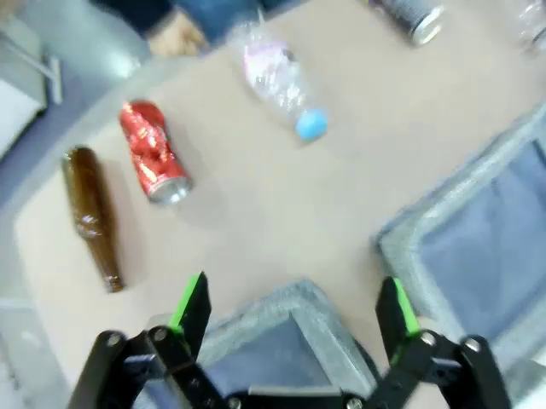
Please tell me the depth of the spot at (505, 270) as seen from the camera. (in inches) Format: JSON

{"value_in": 10.7}

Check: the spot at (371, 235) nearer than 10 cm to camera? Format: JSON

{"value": false}

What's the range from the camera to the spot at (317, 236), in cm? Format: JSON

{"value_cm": 32.5}

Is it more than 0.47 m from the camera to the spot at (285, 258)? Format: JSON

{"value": false}

